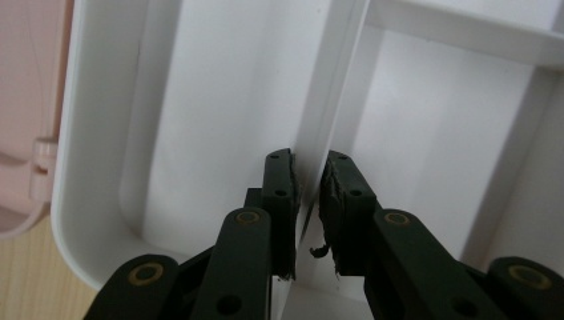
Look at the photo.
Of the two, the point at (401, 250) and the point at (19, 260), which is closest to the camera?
The point at (401, 250)
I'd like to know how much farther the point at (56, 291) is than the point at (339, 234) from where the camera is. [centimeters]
16.8 cm
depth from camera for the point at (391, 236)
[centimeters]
6.9 cm
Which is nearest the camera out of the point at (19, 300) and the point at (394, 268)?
The point at (394, 268)
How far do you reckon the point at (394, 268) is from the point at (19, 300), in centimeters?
33.6 cm
